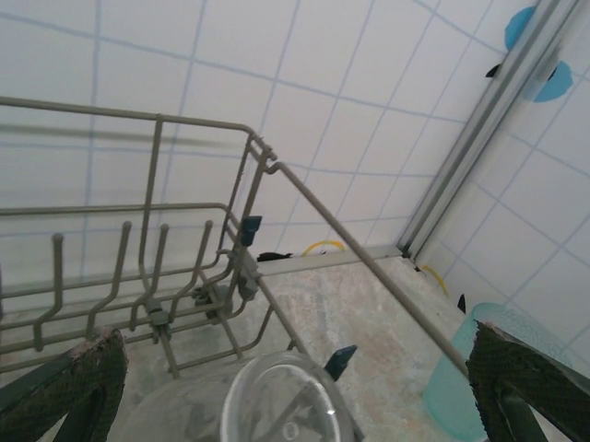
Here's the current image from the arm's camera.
(1) What lateral offset do the fingertips have to make up to be aligned with the light blue cup at pixel (449,400)? Give it in inches.
Solution: right 4.8 inches
(2) Compute the depth of the light blue cup at pixel (449,400) in camera coordinates. Give it in inches.
Solution: 11.3 inches
(3) Up or down in my own frame, to aim at the light blue cup at pixel (449,400)?
Solution: down
